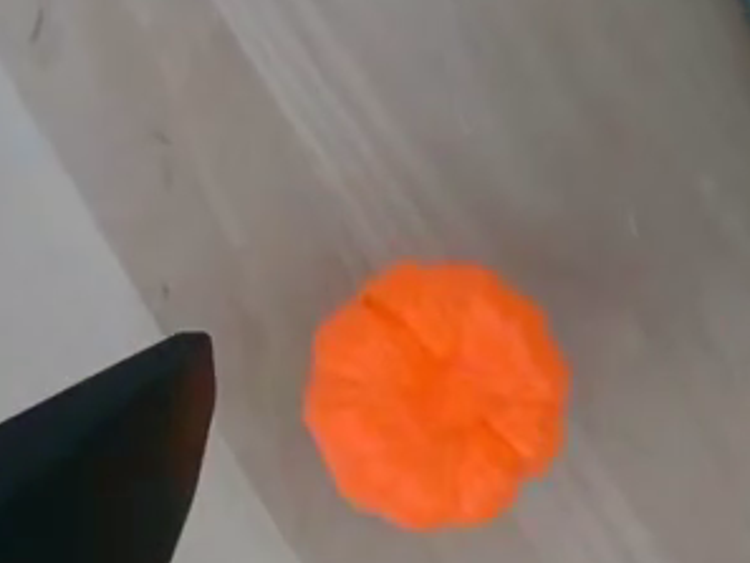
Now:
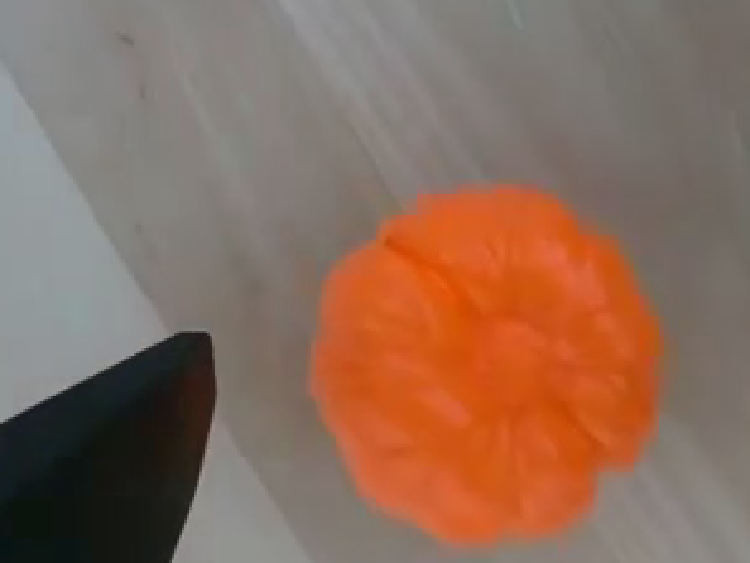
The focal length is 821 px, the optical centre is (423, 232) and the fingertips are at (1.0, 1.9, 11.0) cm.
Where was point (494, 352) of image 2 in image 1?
[445, 388]
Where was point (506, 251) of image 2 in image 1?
[454, 311]
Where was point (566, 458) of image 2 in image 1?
[497, 468]
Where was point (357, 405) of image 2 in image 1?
[340, 427]
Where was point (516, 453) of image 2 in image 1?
[460, 464]
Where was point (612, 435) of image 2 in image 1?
[532, 452]
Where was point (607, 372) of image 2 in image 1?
[529, 405]
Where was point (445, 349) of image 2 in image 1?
[408, 385]
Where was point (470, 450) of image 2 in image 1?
[425, 462]
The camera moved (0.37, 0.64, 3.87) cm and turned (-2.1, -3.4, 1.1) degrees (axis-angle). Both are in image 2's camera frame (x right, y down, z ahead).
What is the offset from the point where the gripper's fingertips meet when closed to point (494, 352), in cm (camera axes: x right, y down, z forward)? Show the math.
Match in image 1: (445, 388)
Lens distortion: small
Corrected for the turn = (445, 388) rotated by (2.1, 3.4, -1.1) degrees = (496, 357)
Parallax in y = 357 − 352 = 5 px, too small to triangulate
Depth by eye ≈ 10.8 cm
Right of the camera = (x − centre x) × depth ÷ focal length = (494 − 423) × 10.8 ÷ 821 = 0.9 cm
Down from the camera = (y − centre y) × depth ÷ focal length = (352 − 232) × 10.8 ÷ 821 = 1.6 cm
Offset = (right, down, depth) − fingertips = (0.9, 1.6, 10.8) − (1.0, 1.9, 11.0) = (-0.1, -0.3, -0.2) cm
Between the fingers? yes
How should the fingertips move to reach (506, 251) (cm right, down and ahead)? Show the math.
Match in image 1: (454, 311)
Lens distortion: small
Corrected for the turn = (454, 311) rotated by (2.1, 3.4, -1.1) degrees = (504, 280)
Parallax in y = 280 − 251 = 29 px
Pixels from centre = 280 − 232 = 48 px
Depth = (focal length × move down − pixels from centre × move ahead) ÷ parallax = (821 × 0.64 − 48 × 3.87) ÷ 29 = (525.44 − 185.76) ÷ 29 = 339.68 ÷ 29 = 11.7 cm
Right of the camera = (x − centre x) × depth ÷ focal length = (506 − 423) × 11.7 ÷ 821 = 1.2 cm
Down from the camera = (y − centre y) × depth ÷ focal length = (251 − 232) × 11.7 ÷ 821 = 0.3 cm
Offset = (right, down, depth) − fingertips = (1.2, 0.3, 11.7) − (1.0, 1.9, 11.0) = (0.2, -1.6, 0.7) cm
Between the fingers? maybe
